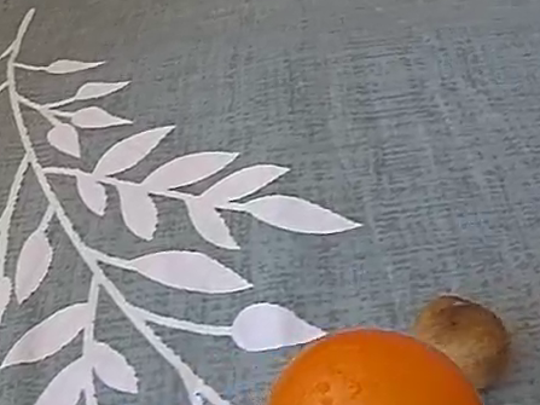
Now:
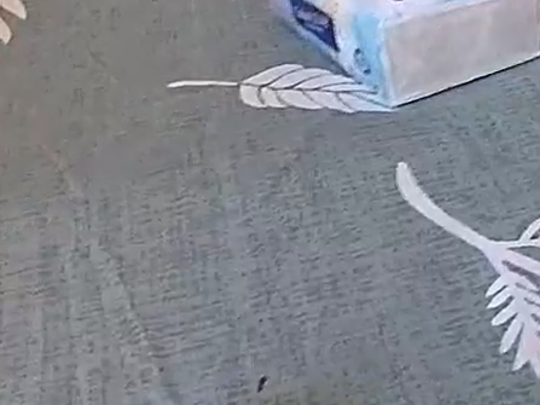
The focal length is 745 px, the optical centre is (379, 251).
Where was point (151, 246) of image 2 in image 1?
[512, 86]
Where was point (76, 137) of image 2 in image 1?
[406, 4]
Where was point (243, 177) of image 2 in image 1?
out of view
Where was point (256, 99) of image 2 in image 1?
out of view
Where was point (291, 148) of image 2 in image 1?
out of view
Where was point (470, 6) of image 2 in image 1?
out of view
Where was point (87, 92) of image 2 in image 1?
out of view
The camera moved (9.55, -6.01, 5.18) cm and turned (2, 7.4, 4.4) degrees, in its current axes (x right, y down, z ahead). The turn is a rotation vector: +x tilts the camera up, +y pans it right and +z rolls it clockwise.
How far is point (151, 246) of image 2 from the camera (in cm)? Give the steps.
Match in image 1: (512, 86)
Lens distortion: too large to triangulate
Depth ≈ 26.6 cm
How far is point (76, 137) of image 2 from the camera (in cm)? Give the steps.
Match in image 1: (406, 4)
Lens distortion: too large to triangulate
Depth ≈ 31.7 cm
